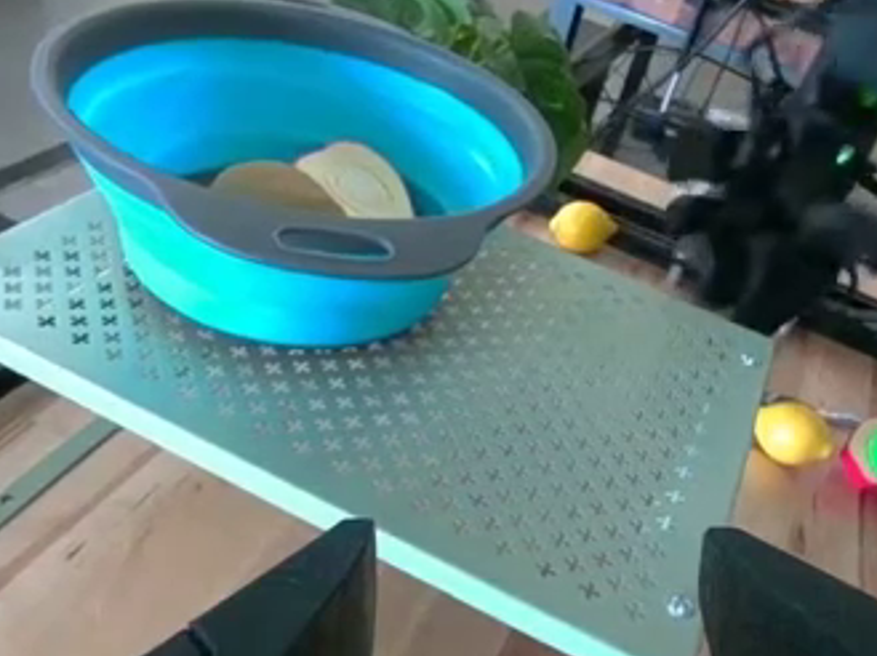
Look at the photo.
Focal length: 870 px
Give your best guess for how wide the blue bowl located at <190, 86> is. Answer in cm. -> 16.4 cm
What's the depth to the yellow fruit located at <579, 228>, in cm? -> 74.7 cm
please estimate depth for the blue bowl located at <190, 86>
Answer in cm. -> 39.1 cm
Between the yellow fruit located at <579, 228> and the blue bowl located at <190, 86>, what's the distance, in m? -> 0.422 m
